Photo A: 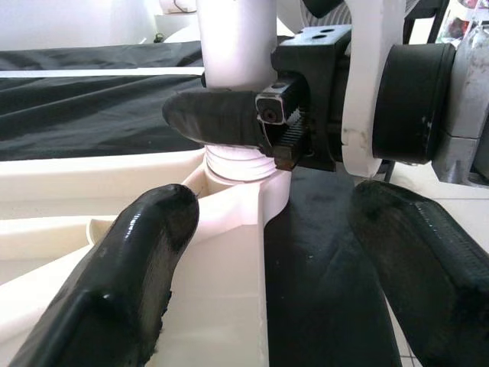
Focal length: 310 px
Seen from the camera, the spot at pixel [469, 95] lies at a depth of 9.0 cm.
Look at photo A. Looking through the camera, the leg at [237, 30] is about 13.2 cm away.
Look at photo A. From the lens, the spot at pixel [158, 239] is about 6.9 cm away.
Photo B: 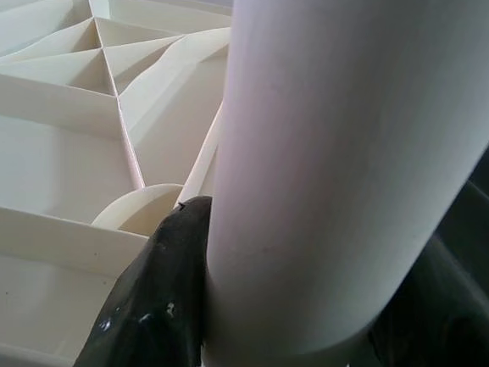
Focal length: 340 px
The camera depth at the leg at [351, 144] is 5.2 cm.
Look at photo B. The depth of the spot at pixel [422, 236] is 5.6 cm.
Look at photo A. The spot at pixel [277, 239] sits 20.6 cm from the camera.
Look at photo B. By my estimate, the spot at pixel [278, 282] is 5.5 cm from the camera.
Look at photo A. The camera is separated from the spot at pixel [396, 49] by 10.4 cm.
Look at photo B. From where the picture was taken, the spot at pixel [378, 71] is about 4.8 cm away.
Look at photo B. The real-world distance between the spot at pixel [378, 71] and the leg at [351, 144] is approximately 1.1 cm.
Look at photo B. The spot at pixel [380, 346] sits 6.3 cm from the camera.
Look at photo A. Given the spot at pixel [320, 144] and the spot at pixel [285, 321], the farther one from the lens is the spot at pixel [285, 321].
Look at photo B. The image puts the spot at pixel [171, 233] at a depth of 6.8 cm.
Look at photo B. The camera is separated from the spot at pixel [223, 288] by 6.2 cm.
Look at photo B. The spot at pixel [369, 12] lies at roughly 4.4 cm from the camera.
